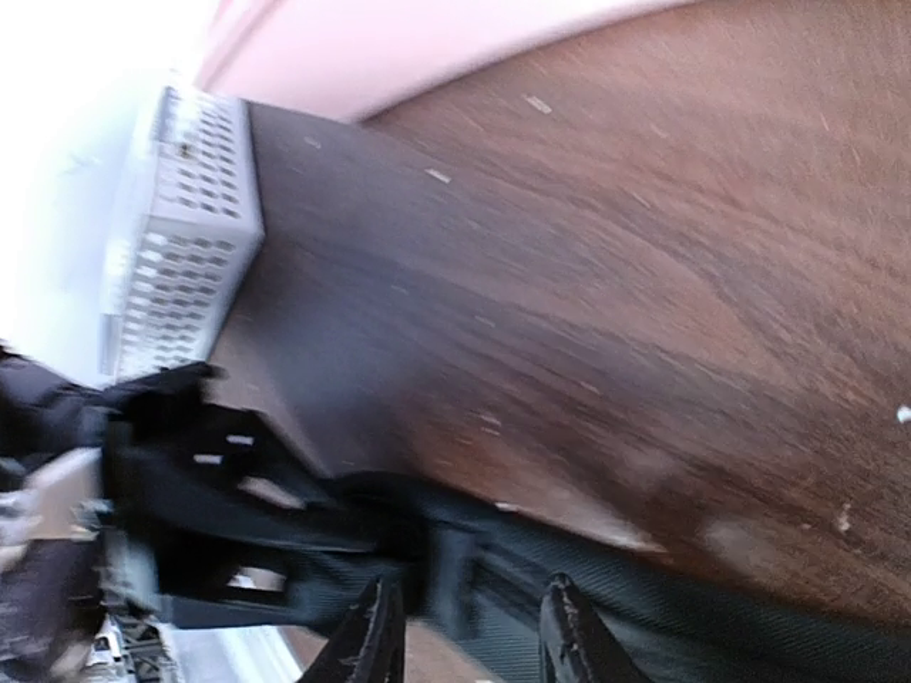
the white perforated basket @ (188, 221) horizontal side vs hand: Left
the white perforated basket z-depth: 248mm
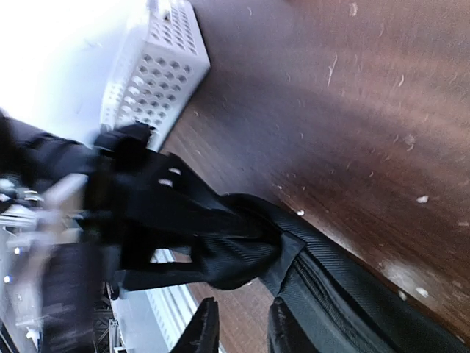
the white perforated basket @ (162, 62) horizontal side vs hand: Left
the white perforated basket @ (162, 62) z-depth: 230mm
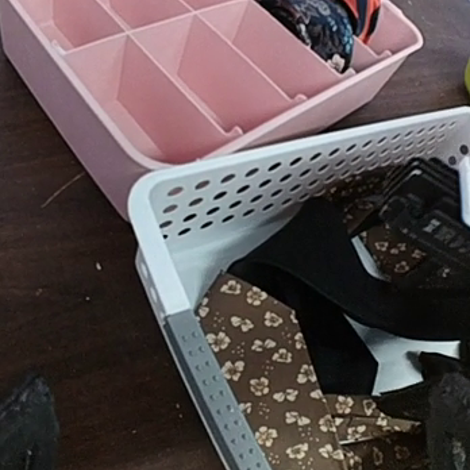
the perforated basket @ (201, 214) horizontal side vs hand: Left
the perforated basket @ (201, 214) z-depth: 254mm
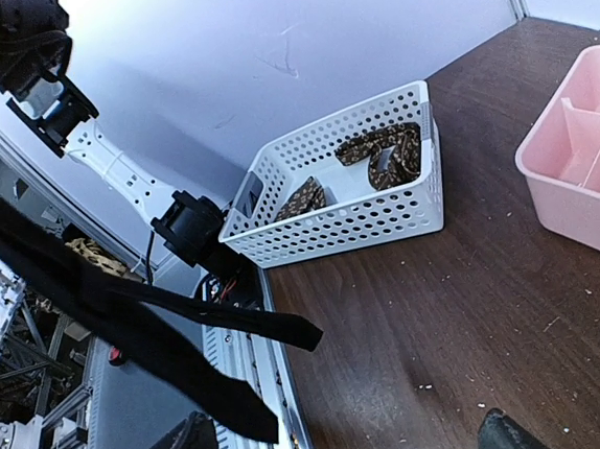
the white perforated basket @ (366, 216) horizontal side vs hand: Right
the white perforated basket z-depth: 372mm
